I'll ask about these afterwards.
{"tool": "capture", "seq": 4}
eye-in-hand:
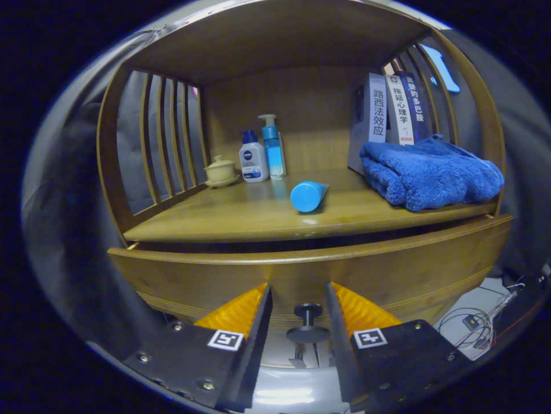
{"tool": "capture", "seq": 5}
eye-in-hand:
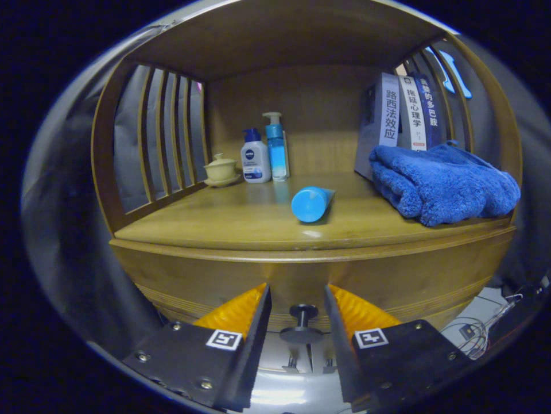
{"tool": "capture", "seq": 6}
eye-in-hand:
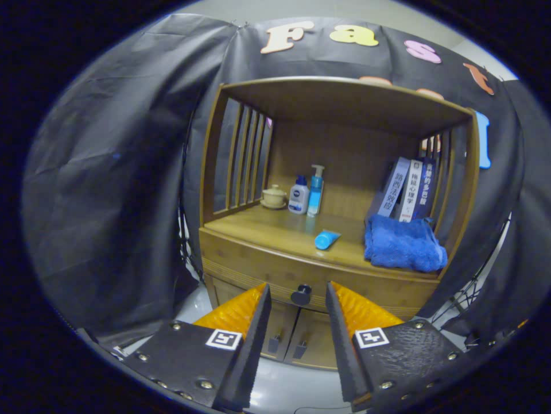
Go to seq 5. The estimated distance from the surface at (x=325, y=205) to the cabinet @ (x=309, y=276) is 70 millimetres.
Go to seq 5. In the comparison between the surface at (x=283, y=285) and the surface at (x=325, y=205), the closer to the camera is the surface at (x=283, y=285).
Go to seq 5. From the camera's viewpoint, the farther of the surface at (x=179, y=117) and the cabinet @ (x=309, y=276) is the surface at (x=179, y=117).
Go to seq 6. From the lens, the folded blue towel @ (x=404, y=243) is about 274 millimetres away.
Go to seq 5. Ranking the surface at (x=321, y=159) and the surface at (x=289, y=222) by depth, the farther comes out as the surface at (x=321, y=159).
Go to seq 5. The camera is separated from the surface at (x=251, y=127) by 452 millimetres.
